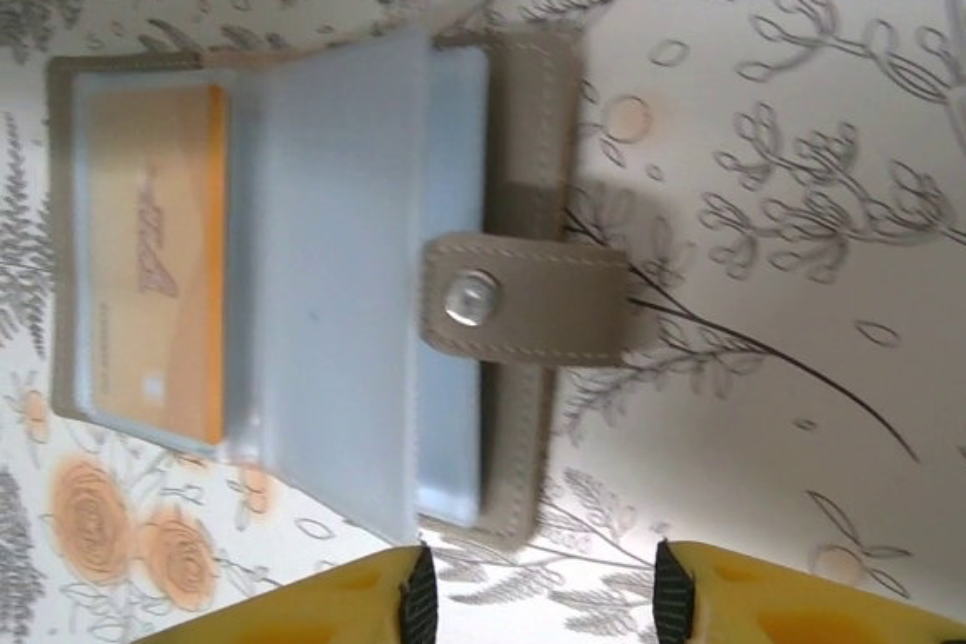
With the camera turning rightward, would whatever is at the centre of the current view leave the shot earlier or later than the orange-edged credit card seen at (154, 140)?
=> later
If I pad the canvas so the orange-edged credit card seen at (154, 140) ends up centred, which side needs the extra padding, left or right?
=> left
